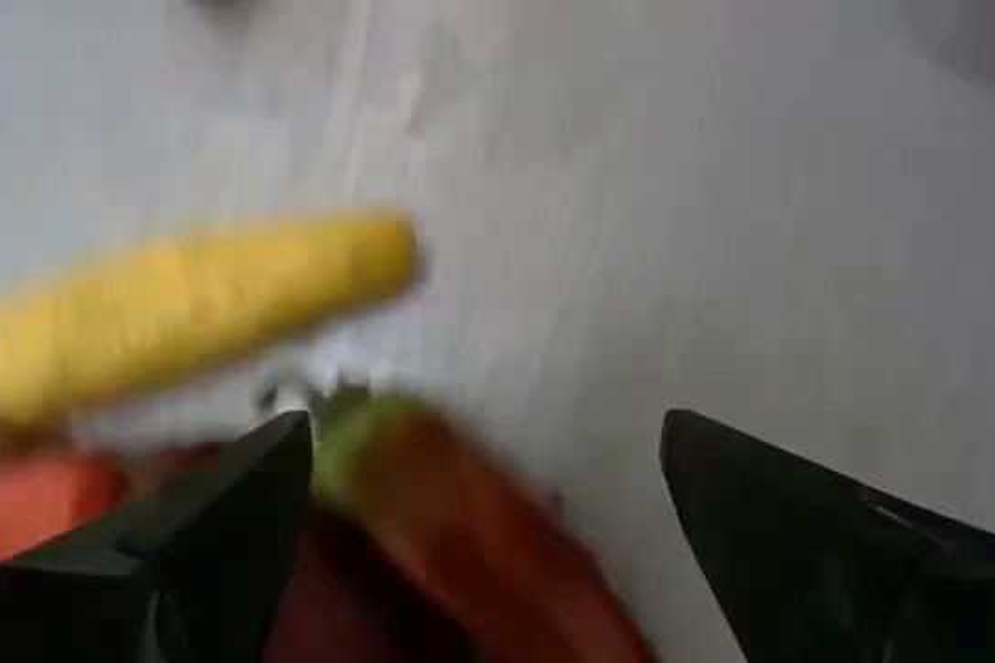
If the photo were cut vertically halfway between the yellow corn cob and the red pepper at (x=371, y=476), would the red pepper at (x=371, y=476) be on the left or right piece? right
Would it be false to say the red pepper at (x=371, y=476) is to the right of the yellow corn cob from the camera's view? no
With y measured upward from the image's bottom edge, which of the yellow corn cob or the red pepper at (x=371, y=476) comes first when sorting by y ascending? the red pepper
